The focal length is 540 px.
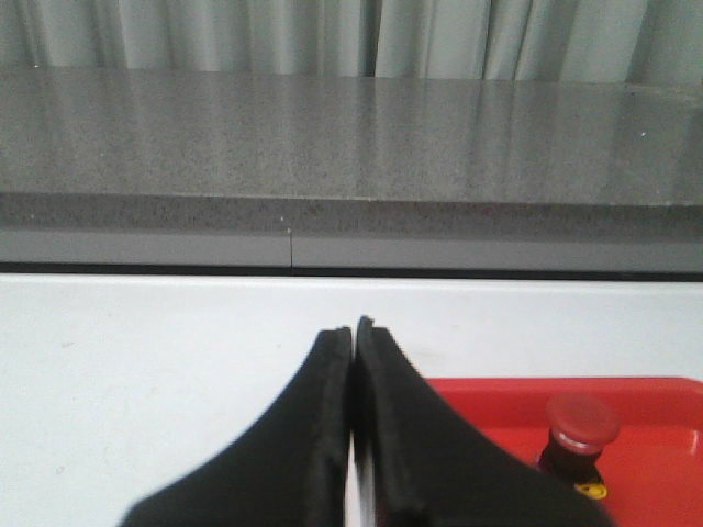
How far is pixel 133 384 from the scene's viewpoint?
0.431 m

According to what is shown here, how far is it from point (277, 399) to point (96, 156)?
0.609 m

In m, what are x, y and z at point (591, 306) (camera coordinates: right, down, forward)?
(0.240, 0.068, 0.545)

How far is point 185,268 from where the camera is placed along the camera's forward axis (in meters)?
0.582

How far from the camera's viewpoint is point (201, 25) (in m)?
0.979

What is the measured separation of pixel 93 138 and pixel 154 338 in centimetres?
31.7

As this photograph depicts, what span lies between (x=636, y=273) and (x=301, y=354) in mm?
381

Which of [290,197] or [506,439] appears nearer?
[506,439]

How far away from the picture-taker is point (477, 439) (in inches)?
2.85

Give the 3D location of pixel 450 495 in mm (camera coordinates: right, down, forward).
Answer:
(11, 28, 59)

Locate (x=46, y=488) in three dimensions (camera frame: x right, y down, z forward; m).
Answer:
(-0.196, 0.160, 0.347)

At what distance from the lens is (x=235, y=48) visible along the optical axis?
1.016 m

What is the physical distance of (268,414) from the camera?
0.265ft

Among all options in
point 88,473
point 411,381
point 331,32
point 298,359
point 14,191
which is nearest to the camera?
point 411,381

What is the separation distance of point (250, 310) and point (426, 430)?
1.527 ft

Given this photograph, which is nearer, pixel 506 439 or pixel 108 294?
pixel 506 439

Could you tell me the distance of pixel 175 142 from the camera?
670 millimetres

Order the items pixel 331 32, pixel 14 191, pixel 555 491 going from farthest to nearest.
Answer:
pixel 331 32 → pixel 14 191 → pixel 555 491

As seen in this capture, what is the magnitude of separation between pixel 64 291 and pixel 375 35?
713 mm

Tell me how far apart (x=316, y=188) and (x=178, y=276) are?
0.581 feet

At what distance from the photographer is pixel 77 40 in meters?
1.011

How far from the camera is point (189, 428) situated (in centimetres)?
39.3

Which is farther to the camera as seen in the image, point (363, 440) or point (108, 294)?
point (108, 294)
